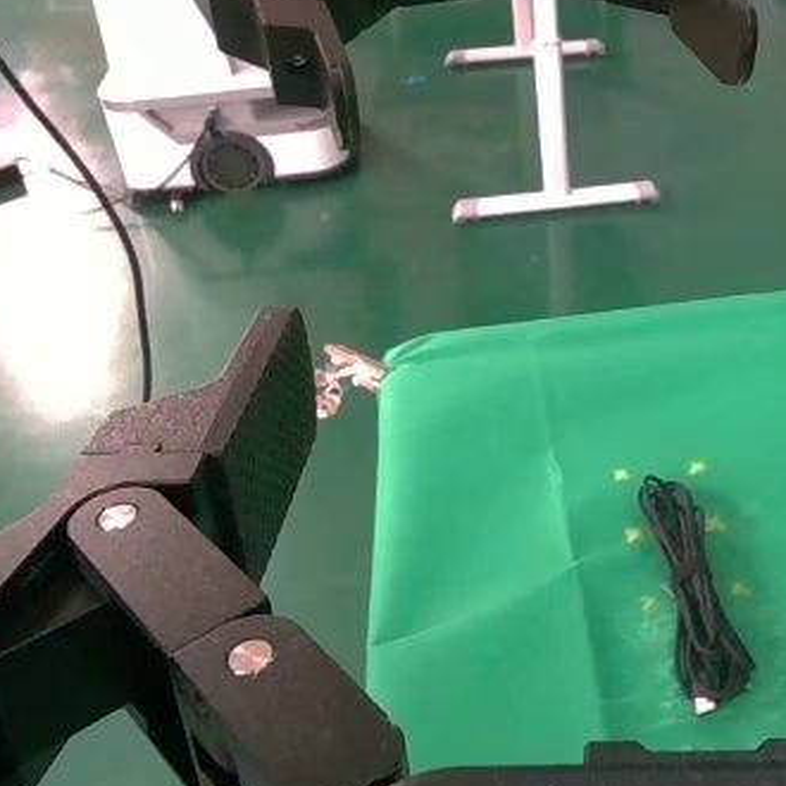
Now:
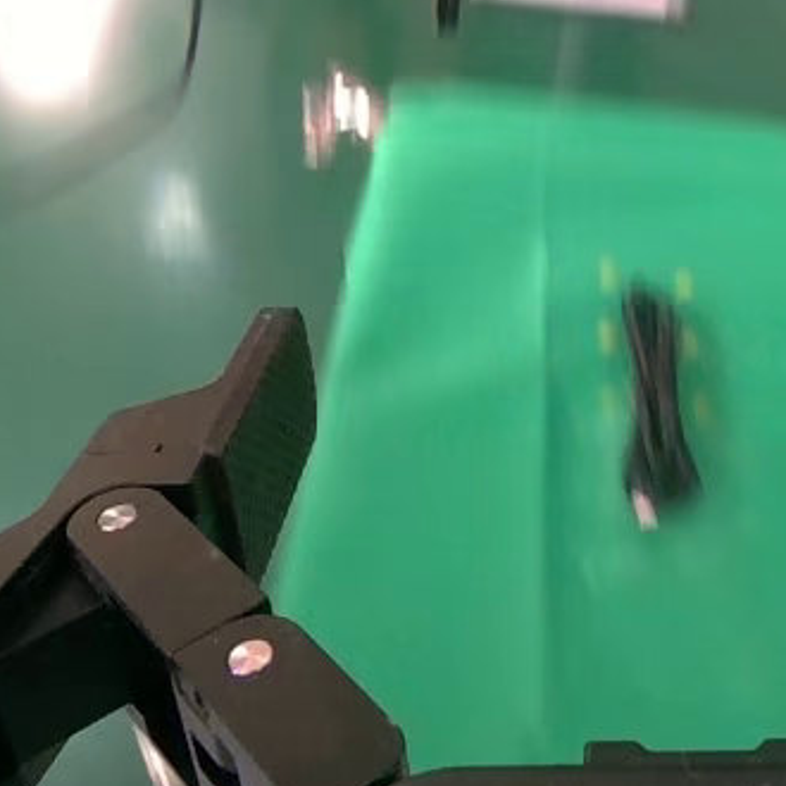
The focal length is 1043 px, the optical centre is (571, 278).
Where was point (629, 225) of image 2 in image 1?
[635, 416]
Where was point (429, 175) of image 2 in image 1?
[434, 406]
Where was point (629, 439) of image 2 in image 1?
[675, 632]
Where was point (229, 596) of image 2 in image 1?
on the gripper
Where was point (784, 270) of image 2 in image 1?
out of view
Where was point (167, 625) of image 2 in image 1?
on the gripper
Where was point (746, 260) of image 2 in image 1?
[754, 425]
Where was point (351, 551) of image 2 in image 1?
out of view
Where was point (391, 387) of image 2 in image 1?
[433, 629]
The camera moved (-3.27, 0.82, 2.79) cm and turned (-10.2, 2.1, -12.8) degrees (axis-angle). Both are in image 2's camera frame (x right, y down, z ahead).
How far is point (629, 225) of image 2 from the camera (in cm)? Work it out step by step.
Match in image 1: (635, 416)
Lens distortion: small
Corrected for the turn = (635, 416) rotated by (10.2, -2.1, 12.8) degrees = (585, 237)
Shift in x = 585 - 629 = -44 px
Pixels from centre = 585 - 571 = 14 px
Depth = (focal length · move right - pixels from centre · move ahead) / shift = (1043 · (-3.27) - 14 · 2.79) / (-44) = (-3410.61 - 39.06) / (-44) = -3449.67 / (-44) = 78.4 cm
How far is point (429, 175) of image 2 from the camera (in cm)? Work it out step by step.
Match in image 1: (434, 406)
Lens distortion: small
Corrected for the turn = (434, 406) rotated by (10.2, -2.1, 12.8) degrees = (391, 183)
Shift in x = 391 - 429 = -38 px
Pixels from centre = 391 - 571 = -180 px
Depth = (focal length · move right - pixels from centre · move ahead) / shift = (1043 · (-3.27) - (-180) · 2.79) / (-38) = (-3410.61 - (-502.2)) / (-38) = -2908.41 / (-38) = 76.5 cm
